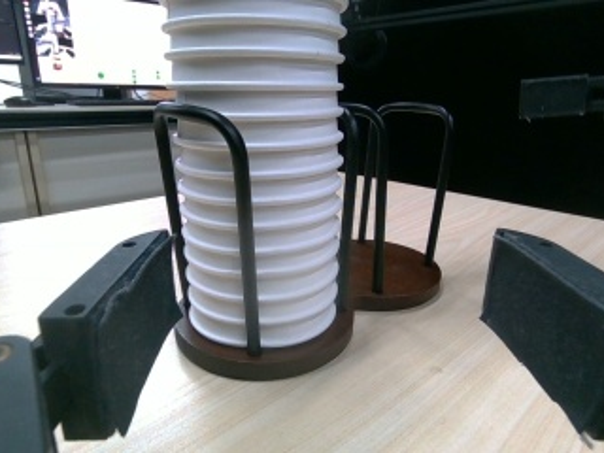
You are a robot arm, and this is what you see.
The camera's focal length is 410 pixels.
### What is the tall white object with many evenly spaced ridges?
It looks like a stack of white disposable cups nested together.

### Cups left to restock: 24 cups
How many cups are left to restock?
There are 24 cups left to restock.

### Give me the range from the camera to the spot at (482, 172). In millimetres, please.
1277 mm.

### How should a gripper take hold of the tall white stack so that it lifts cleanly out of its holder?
Grip it gently from the sides above the black wire loops and lift it straight up without squeezing hard.

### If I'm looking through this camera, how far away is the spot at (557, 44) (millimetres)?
1023 mm.

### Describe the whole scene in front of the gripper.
A holder with round dark brown wooden bases and black wire loops stands on a pale wood-grain table, with a tall stack of white cups in one section and the other section empty. Dark gripper fingers show at the left and right edges. Behind the table are a lit screen on a desk and a large black area.

